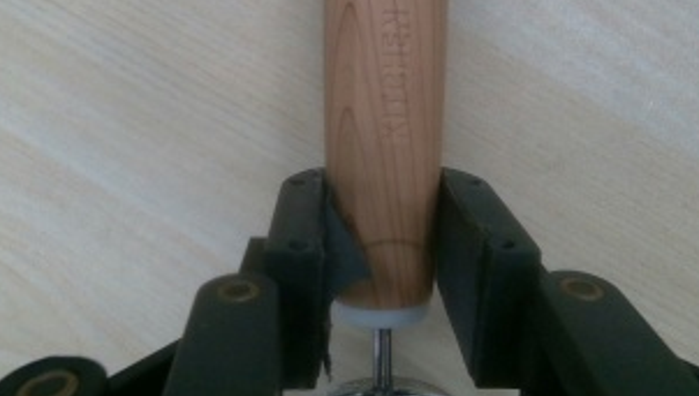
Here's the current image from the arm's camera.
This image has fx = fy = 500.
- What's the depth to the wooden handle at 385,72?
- about 8.5 cm
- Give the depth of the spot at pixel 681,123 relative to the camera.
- about 12.2 cm
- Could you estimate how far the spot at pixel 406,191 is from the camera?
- about 9.1 cm
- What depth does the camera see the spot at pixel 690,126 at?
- about 12.2 cm
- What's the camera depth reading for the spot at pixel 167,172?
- about 13.6 cm
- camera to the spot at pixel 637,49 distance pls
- about 11.9 cm
